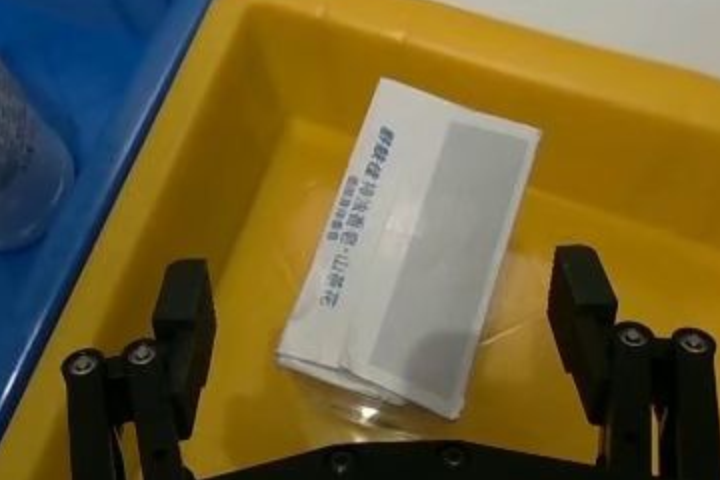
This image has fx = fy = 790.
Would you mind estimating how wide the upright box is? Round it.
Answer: 3 cm
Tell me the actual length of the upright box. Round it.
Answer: 5 cm
